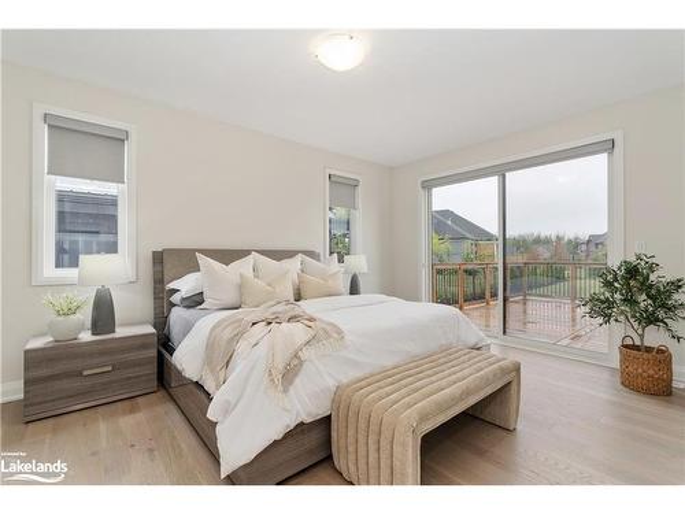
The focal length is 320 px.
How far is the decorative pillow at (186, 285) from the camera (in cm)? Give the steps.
Edge pixels: (166, 288), (201, 275)
Physical size ≈ 32.2 cm
Apparent size = √((201 − 166)² + (288 − 275)²) = 37 px
Depth = focal length × physical size / apparent size = 320 × 32.2 / 37 = 278.5 cm
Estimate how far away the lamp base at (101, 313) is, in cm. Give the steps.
Edge pixels: (102, 285), (102, 335)
Physical size ≈ 37.7 cm
Apparent size = 335 − 285 = 50 px
Depth = focal length × physical size / apparent size = 320 × 37.7 / 50 = 241.3 cm
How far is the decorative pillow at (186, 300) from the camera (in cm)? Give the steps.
Edge pixels: (169, 300), (204, 300)
Physical size ≈ 29.7 cm
Apparent size = 204 − 169 = 35 px
Depth = focal length × physical size / apparent size = 320 × 29.7 / 35 = 271.5 cm
